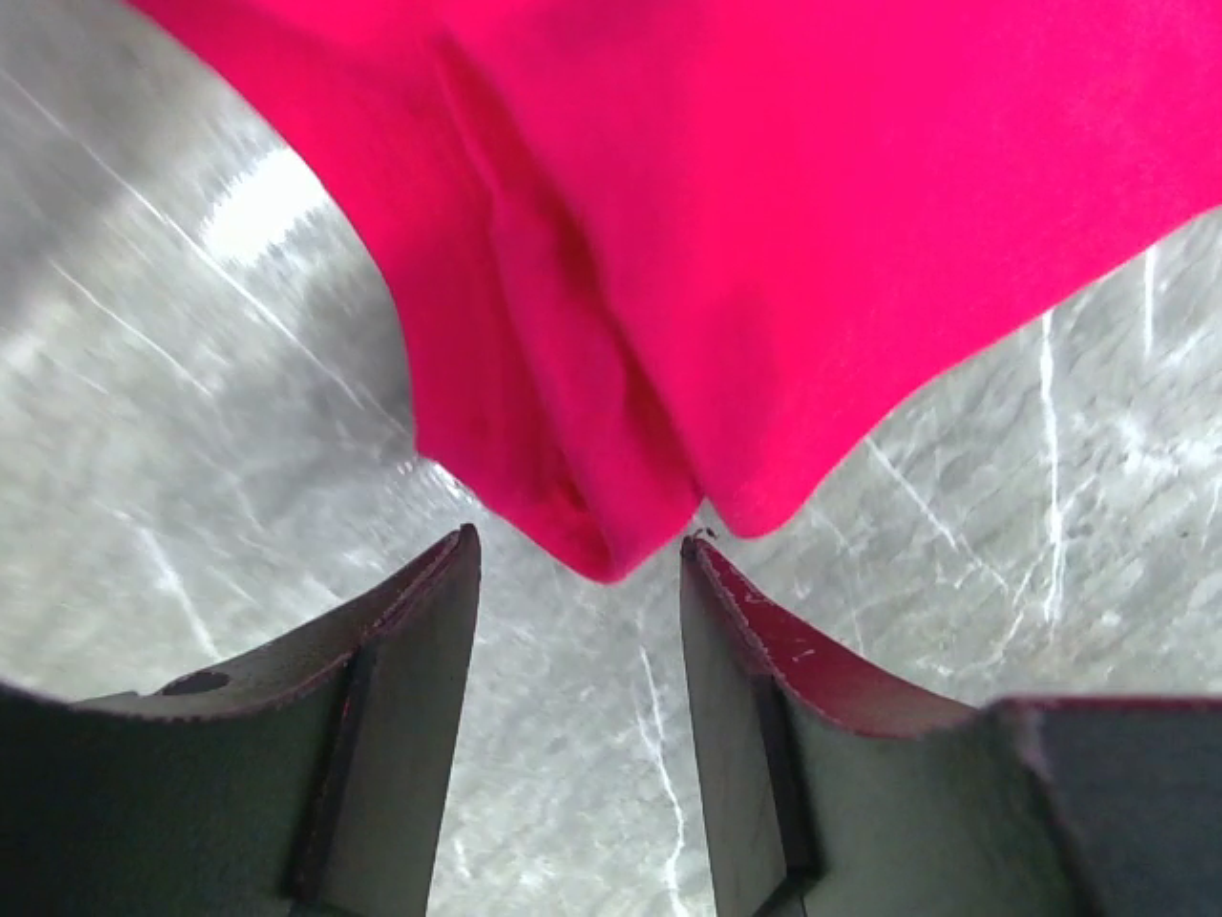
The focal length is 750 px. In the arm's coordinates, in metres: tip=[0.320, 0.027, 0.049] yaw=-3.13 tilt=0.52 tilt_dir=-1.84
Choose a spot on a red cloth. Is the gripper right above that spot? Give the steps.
Red cloth: at (676, 237)
Spot straight below the gripper: (562, 483)
Offset right in the image ≈ 0.025 m
Offset up in the image ≈ 0.058 m
Image right, in the arm's axes = (cos(yaw), sin(yaw)) = (cos(-3.13), sin(-3.13)) = (-1.000, -0.012)
Image up, in the arm's axes = (-sin(yaw), cos(yaw)) = (0.012, -1.000)
Move = offset right × image right + offset up × image up = 0.025 × (-1.000, -0.012) + 0.058 × (0.012, -1.000) = (-0.024, -0.058) m
New position = tip + move = (0.320, 0.027) + (-0.024, -0.058) = (0.296, -0.031) m
Length of the move = √((-0.024)² + (-0.058)²) = 0.063 m
Lined up (within 0.02 m)? 0.063 ≥ 0.02, so no
